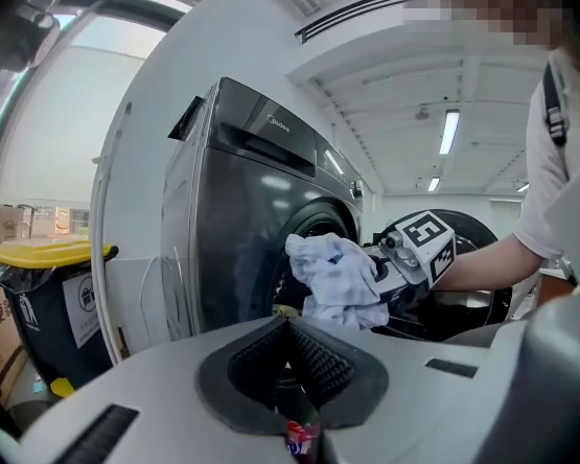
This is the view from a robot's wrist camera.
(1) how far between the point at (159, 172) and the point at (225, 290)
Measure in meters. Answer in JSON.
Solution: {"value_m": 0.825}
(2) how far between the point at (271, 100) and the point at (348, 181)
Measure in meters. Answer in JSON.
Solution: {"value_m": 0.310}
(3) how far between the point at (249, 226) and the point at (217, 156)
Measure in meters. Answer in JSON.
Solution: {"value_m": 0.095}
(4) Depth of the point at (217, 156) from the viewer, in meters? Answer in JSON.
Solution: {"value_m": 0.169}
(5) For the point at (225, 290) and the point at (348, 181), whose distance to the camera is larger? Answer in JSON.
Solution: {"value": "point at (348, 181)"}
(6) From the viewpoint of this shot, is the point at (249, 226) under 0.1 meters away? Answer in JSON.
Solution: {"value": false}
(7) Hey, which is nearer the camera, the point at (233, 168) or the point at (159, 172)? Answer in JSON.
Solution: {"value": "point at (233, 168)"}
(8) please estimate depth for the point at (271, 100)
Measure in meters. Answer in JSON.
Solution: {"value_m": 0.223}
